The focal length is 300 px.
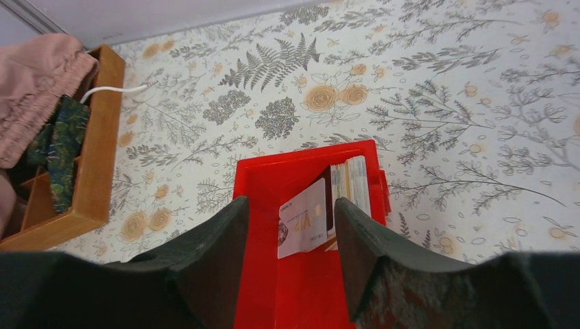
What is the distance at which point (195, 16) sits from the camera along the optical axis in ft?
1.78

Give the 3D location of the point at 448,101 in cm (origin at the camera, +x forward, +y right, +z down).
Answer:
(30.4, 16.1, -6.9)

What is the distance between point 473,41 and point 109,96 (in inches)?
21.07

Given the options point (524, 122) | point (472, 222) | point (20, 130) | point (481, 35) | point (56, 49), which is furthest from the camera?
point (56, 49)

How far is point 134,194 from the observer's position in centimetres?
40.3

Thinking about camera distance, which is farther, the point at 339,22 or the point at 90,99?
the point at 90,99

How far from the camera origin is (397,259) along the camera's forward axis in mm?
72

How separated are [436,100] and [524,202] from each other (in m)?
0.13

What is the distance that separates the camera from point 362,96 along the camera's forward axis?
344 mm

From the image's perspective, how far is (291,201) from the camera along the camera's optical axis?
0.28m

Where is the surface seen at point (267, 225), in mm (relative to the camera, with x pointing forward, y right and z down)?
(278, -24, 54)

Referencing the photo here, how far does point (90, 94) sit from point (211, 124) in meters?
0.22

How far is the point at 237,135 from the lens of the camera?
38.5 cm

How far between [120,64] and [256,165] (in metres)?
0.46

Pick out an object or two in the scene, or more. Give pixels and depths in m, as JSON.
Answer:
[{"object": "cards", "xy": [301, 219], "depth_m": 0.263}]

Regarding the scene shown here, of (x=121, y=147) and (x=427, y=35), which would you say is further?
(x=121, y=147)

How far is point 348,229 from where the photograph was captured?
111 millimetres

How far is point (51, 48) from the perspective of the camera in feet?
1.52
